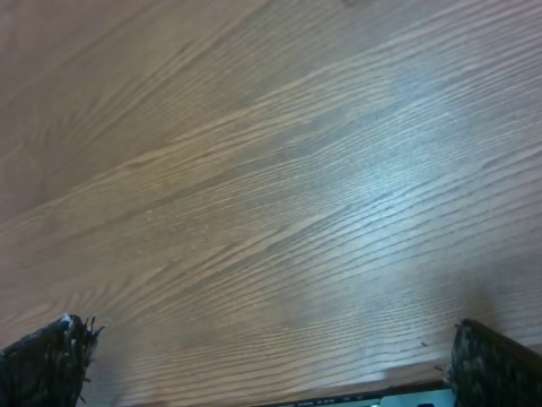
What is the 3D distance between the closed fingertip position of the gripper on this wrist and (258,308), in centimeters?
37.8

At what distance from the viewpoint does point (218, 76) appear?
19.14 inches

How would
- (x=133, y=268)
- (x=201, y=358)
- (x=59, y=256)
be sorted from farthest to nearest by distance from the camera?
(x=59, y=256), (x=133, y=268), (x=201, y=358)

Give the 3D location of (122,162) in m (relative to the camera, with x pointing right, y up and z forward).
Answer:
(-0.223, 0.062, 0.553)

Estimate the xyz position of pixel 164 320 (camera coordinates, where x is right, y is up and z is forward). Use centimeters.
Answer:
(-15.0, -16.5, 51.9)

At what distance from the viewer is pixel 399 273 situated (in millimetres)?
393

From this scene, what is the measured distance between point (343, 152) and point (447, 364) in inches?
9.81

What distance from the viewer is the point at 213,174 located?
1.599ft

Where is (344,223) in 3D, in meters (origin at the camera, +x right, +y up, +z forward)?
(0.085, -0.022, 0.417)

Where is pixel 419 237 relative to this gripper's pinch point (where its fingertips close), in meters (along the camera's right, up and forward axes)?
(0.156, -0.002, 0.290)

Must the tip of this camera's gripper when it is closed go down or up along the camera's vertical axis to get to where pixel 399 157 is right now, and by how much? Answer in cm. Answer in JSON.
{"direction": "up", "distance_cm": 8.4}

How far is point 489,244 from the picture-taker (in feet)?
1.175

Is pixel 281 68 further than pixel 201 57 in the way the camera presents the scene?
No

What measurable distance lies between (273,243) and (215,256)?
0.087m

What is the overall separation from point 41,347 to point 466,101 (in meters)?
0.405

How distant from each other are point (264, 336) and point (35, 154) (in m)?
0.503

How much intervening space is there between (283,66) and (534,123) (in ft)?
0.902

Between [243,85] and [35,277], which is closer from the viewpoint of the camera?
[243,85]

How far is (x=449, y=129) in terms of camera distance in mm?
374

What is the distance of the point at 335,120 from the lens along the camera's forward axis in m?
0.422

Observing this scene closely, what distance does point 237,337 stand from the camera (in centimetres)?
47.2

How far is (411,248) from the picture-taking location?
388 mm

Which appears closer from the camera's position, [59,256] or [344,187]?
[344,187]

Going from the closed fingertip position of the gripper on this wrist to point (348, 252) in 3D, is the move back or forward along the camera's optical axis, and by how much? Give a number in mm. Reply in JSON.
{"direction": "forward", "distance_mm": 320}

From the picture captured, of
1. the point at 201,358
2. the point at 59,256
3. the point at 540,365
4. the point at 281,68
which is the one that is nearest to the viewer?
the point at 540,365

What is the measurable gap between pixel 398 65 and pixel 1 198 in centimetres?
70.2

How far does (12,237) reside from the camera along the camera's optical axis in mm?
656
